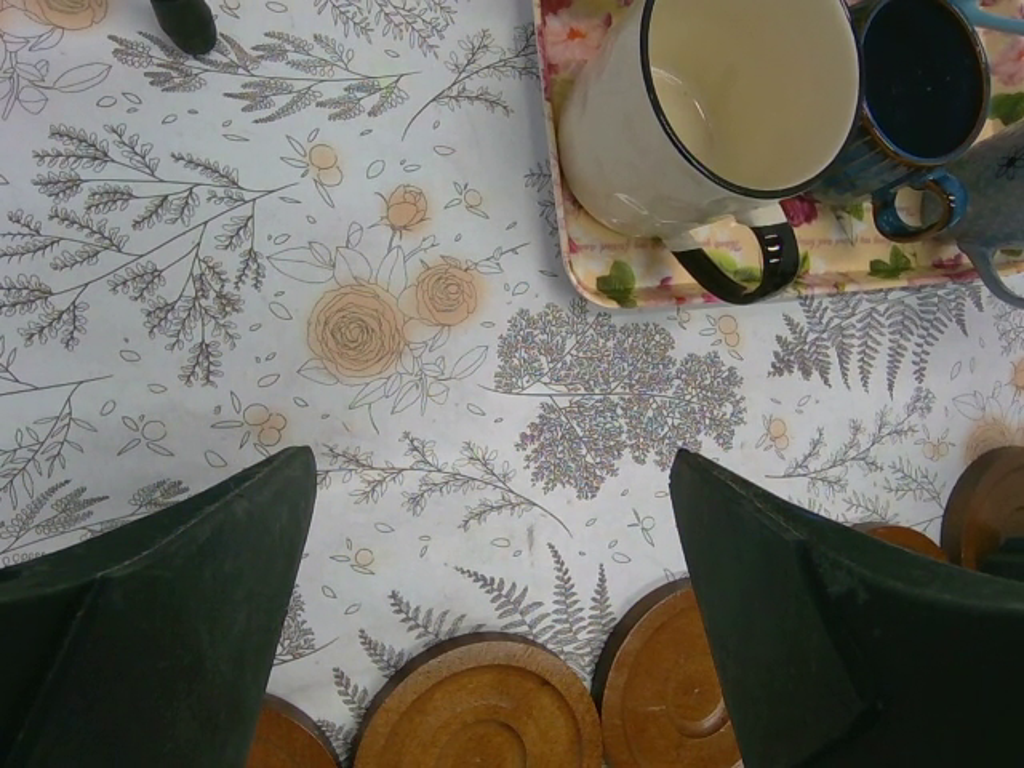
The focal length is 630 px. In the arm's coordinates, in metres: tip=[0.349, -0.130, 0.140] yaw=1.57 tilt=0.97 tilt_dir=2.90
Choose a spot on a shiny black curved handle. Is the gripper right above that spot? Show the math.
Shiny black curved handle: pixel (780, 252)
Going straight down, the gripper lands at: (405, 447)
Offset right in the image: about 0.118 m
Offset up in the image: about 0.071 m
Image right, in the arm's axes = (cos(yaw), sin(yaw)) = (cos(1.57), sin(1.57)) = (0.001, 1.000)
Image up, in the arm's axes = (-sin(yaw), cos(yaw)) = (-1.000, 0.001)
Move = offset right * image right + offset up * image up = 0.118 * (0.001, 1.000) + 0.071 * (-1.000, 0.001) = (-0.071, 0.118) m
New position = tip + move = (0.349, -0.130) + (-0.071, 0.118) = (0.278, -0.012) m
Distance to move = sqrt((-0.071)^2 + 0.118^2) = 0.138 m
Lined up (within 0.02 m)? 0.138 >= 0.02, so no
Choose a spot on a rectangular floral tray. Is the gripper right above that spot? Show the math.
Rectangular floral tray: pixel (616, 271)
Going straight down, the gripper lands at: (405, 447)
Offset right in the image: about 0.095 m
Offset up in the image: about 0.080 m
Image right, in the arm's axes = (cos(yaw), sin(yaw)) = (cos(1.57), sin(1.57)) = (0.001, 1.000)
Image up, in the arm's axes = (-sin(yaw), cos(yaw)) = (-1.000, 0.001)
Move = offset right * image right + offset up * image up = 0.095 * (0.001, 1.000) + 0.080 * (-1.000, 0.001) = (-0.080, 0.095) m
New position = tip + move = (0.349, -0.130) + (-0.080, 0.095) = (0.269, -0.035) m
Distance to move = sqrt((-0.080)^2 + 0.095^2) = 0.124 m
Lined up (within 0.02 m)? 0.124 >= 0.02, so no
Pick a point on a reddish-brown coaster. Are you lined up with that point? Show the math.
Reddish-brown coaster: pixel (485, 700)
Going straight down, the gripper lands at: (405, 447)
Offset right in the image: about 0.034 m
Offset up in the image: about -0.107 m
Image right, in the arm's axes = (cos(yaw), sin(yaw)) = (cos(1.57), sin(1.57)) = (0.001, 1.000)
Image up, in the arm's axes = (-sin(yaw), cos(yaw)) = (-1.000, 0.001)
Move = offset right * image right + offset up * image up = 0.034 * (0.001, 1.000) + (-0.107) * (-1.000, 0.001) = (0.107, 0.034) m
New position = tip + move = (0.349, -0.130) + (0.107, 0.034) = (0.456, -0.096) m
Distance to move = sqrt(0.107^2 + 0.034^2) = 0.112 m
Lined up (within 0.02 m)? 0.112 >= 0.02, so no
